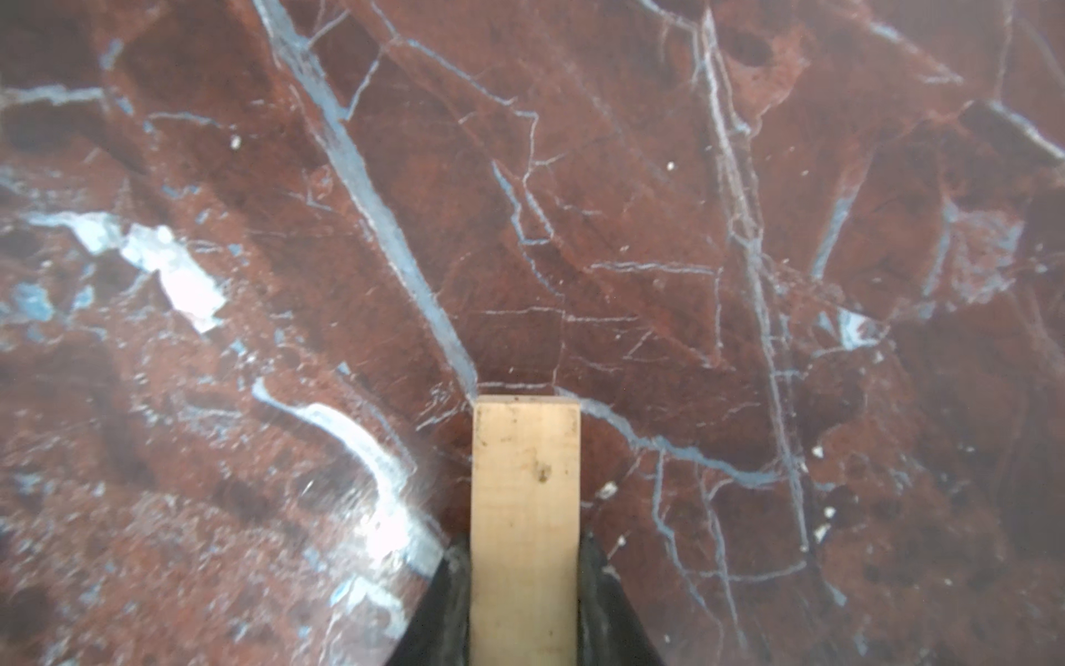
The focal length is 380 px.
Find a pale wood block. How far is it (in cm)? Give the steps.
Position in the image: (527, 431)
Edge pixels: (471, 530), (579, 531)
Span in the image = √((579 − 471)² + (531 − 530)²) = 108 px
Physical span ≈ 2.4 cm
Distance = focal length × physical span ÷ span in the image = 380 × 2.4 ÷ 108 = 8.4 cm
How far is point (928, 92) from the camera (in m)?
0.106
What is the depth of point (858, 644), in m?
0.102
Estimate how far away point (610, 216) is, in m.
0.103
